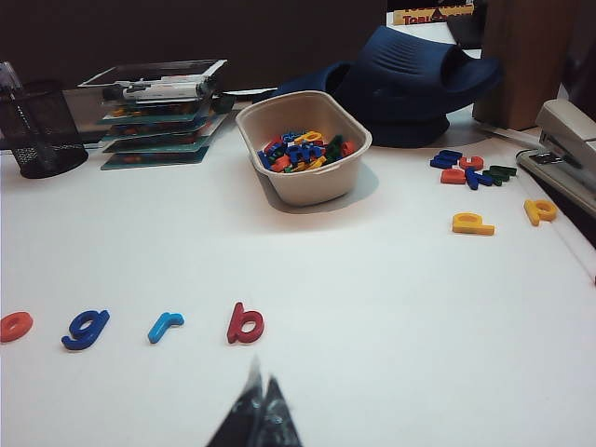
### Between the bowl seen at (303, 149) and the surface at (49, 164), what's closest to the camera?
bowl seen at (303, 149)

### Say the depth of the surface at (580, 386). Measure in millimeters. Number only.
231

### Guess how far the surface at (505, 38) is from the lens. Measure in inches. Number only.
18.5

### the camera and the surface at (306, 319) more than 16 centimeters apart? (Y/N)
Y

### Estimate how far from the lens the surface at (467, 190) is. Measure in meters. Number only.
0.410

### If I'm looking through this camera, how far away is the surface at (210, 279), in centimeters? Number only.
33.7

